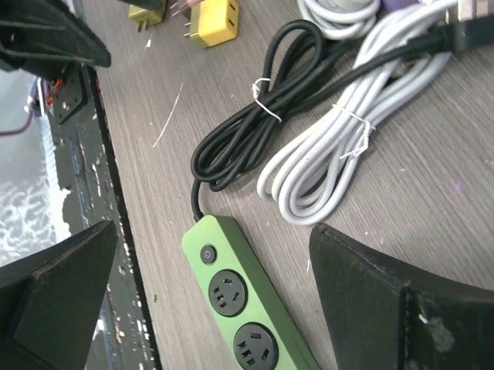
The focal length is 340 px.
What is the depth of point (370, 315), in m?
0.090
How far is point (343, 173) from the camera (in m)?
0.248
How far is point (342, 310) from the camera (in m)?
0.111
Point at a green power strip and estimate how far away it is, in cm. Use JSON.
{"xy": [267, 344], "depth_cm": 23.4}
